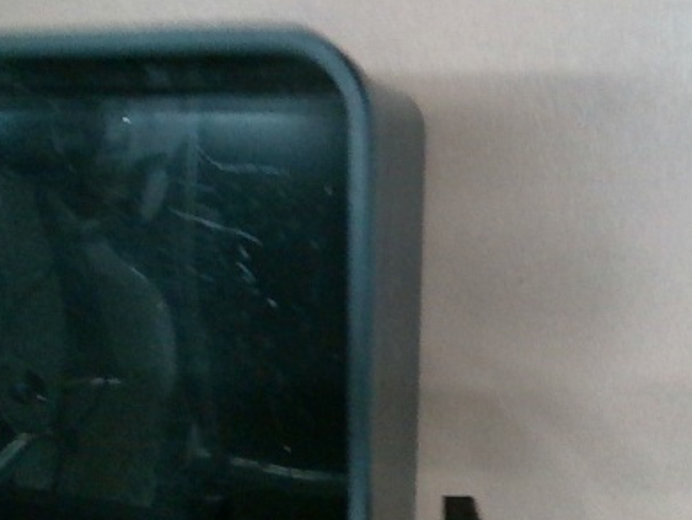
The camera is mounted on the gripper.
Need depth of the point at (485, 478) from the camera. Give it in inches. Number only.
8.8
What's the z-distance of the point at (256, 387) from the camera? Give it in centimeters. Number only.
22.3
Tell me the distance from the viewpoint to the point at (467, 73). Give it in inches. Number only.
7.7
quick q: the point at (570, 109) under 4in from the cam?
No
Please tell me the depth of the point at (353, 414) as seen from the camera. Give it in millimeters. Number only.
120
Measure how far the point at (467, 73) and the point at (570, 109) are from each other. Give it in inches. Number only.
1.2
